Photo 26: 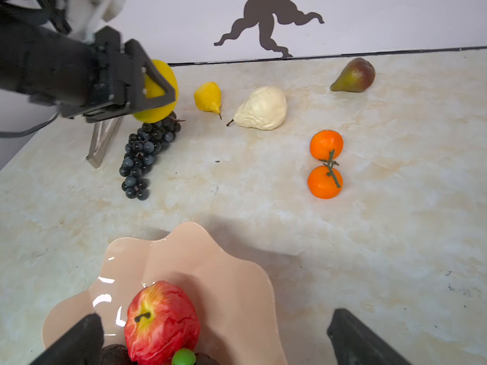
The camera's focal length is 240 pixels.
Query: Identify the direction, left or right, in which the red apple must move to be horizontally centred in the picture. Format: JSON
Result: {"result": "right"}
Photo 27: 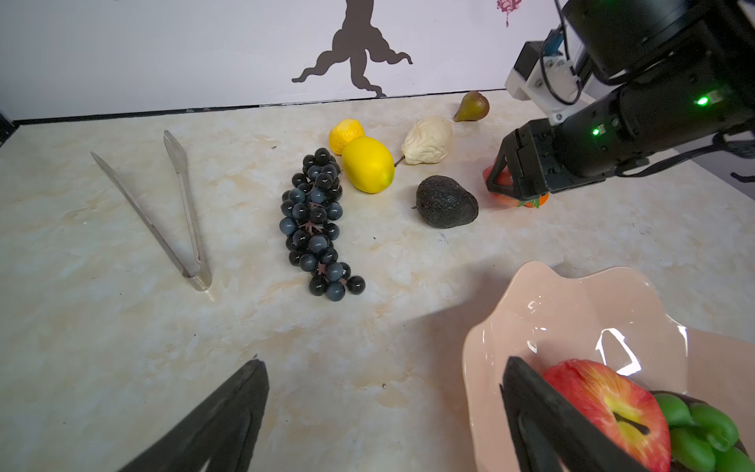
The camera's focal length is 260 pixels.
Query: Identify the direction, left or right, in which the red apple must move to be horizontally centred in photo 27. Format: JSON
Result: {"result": "left"}
